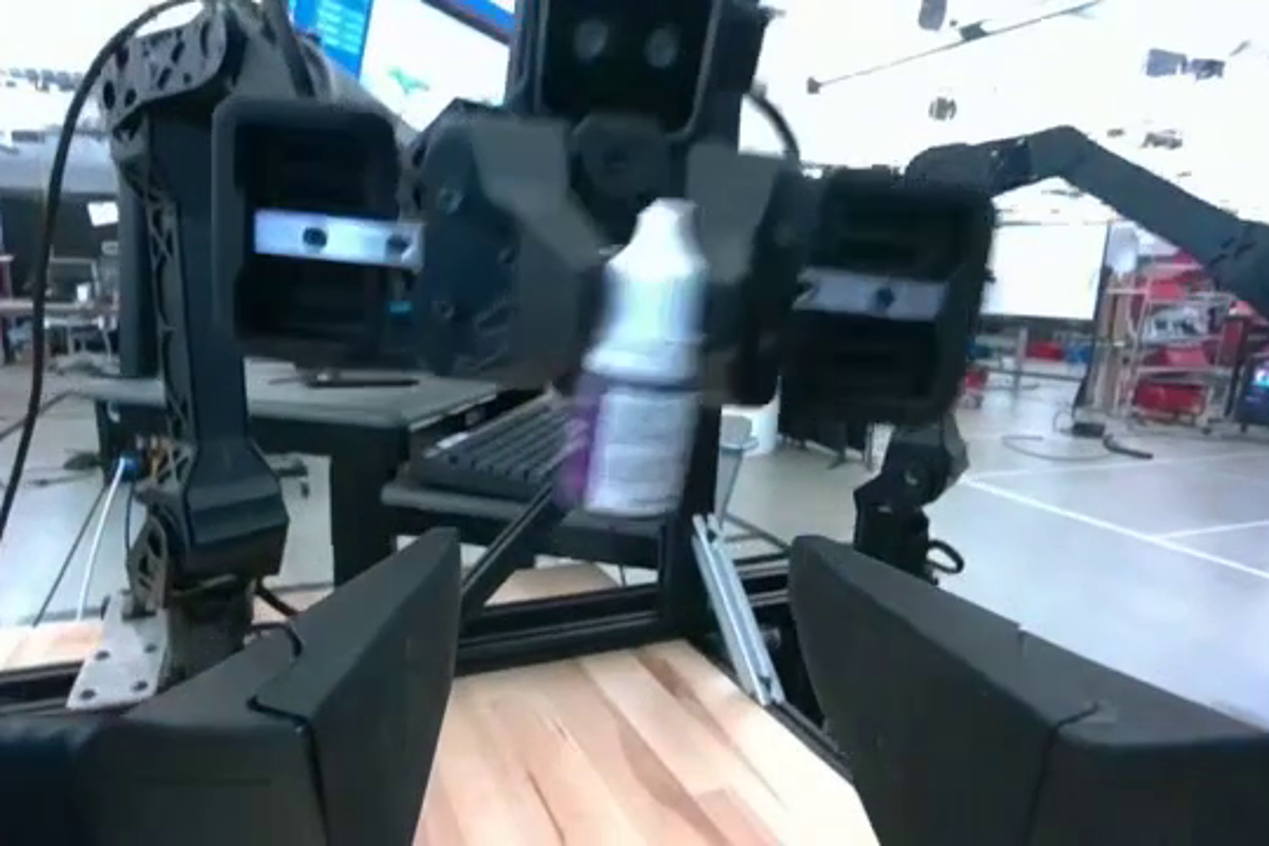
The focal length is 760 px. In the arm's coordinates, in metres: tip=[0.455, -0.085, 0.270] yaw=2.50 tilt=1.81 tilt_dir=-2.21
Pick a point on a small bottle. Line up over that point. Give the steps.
Small bottle: at (640, 353)
Going straight down, the gripper lands at: (629, 562)
Error right in the picture ≈ 0.001 m
Error up in the picture ≈ 0.003 m
Picture right, in the arm's axes = (cos(yaw), sin(yaw)) = (cos(2.50), sin(2.50)) = (-0.801, 0.598)
Picture up, in the arm's axes = (-sin(yaw), cos(yaw)) = (-0.598, -0.801)
Move = error right · picture right + error up · picture up = 0.001 · (-0.801, 0.598) + 0.003 · (-0.598, -0.801) = (-0.003, -0.002) m
Goal = tip + move = (0.455, -0.085) + (-0.003, -0.002) = (0.452, -0.087) m
Length of the move = √((-0.003)² + (-0.002)²) = 0.004 m
Lined up before the move (within 0.02 m)? 0.004 < 0.02, so yes
